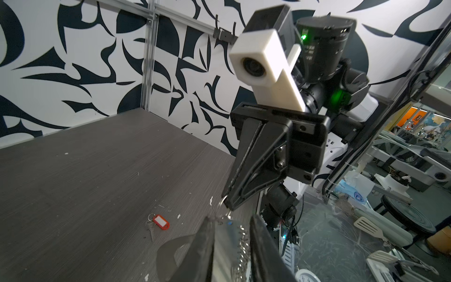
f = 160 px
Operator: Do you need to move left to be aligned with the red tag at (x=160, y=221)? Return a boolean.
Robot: True
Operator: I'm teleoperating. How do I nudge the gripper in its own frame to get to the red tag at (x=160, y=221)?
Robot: Left 7.1 inches / down 11.1 inches / forward 8.3 inches
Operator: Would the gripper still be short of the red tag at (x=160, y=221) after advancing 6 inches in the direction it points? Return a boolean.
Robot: True
